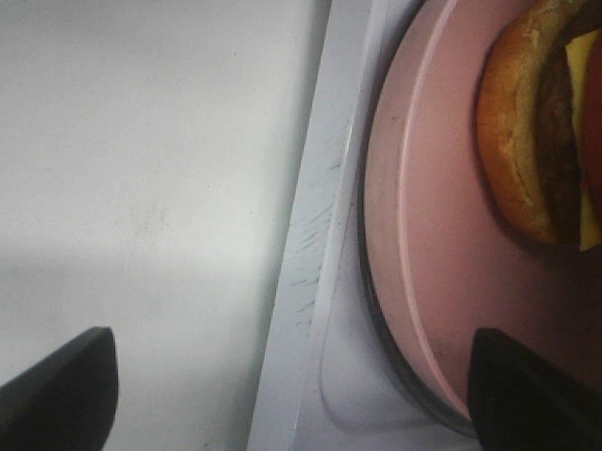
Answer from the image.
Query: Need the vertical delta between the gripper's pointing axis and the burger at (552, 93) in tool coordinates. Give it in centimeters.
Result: 5.0 up
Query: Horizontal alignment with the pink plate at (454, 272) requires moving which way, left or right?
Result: right
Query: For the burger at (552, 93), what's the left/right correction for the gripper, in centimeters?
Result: 9.6 right
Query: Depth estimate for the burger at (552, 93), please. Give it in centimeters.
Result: 19.3
